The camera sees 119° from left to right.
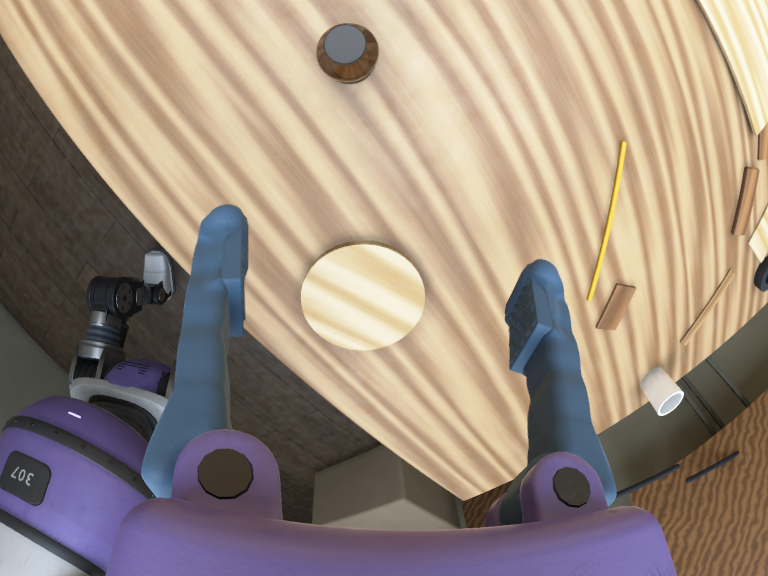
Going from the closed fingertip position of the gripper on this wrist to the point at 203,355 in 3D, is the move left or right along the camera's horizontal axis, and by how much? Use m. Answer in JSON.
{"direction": "left", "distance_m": 0.040}

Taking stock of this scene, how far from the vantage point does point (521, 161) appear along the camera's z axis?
42.9 cm

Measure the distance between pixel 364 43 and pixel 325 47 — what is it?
2.9cm

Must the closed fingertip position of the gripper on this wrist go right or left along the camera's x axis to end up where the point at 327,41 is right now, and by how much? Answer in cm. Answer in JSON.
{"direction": "left", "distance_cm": 4.2}

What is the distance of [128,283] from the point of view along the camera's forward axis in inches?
36.60

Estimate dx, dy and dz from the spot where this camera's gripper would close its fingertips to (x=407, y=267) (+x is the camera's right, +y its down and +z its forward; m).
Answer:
(0.029, -0.017, 0.345)

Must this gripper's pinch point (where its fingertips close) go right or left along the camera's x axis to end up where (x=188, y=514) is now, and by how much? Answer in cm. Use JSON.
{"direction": "left", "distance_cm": 2.5}

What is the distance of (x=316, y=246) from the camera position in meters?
0.472

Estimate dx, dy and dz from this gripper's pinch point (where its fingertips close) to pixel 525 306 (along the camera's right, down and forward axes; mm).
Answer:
(47, 16, -15)

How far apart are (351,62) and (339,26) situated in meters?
0.030

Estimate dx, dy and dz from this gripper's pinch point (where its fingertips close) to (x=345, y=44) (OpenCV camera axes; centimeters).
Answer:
(-2.9, -16.8, 9.4)

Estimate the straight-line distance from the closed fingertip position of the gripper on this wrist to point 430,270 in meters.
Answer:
0.371

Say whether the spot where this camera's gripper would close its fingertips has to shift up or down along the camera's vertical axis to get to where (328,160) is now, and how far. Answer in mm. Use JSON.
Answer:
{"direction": "up", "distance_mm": 141}

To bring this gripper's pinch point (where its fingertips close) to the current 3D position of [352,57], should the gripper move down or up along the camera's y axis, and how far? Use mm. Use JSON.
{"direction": "up", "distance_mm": 159}

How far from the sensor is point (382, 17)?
335 mm

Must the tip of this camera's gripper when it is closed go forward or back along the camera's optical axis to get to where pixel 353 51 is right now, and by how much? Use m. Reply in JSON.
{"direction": "forward", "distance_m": 0.097}

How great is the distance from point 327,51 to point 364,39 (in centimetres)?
2.8

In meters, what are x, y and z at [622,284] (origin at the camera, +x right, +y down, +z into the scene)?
(0.398, -0.006, 0.531)

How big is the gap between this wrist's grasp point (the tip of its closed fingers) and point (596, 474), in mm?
98

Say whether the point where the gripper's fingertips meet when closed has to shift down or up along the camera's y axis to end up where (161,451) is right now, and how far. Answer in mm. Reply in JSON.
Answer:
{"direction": "down", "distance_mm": 38}
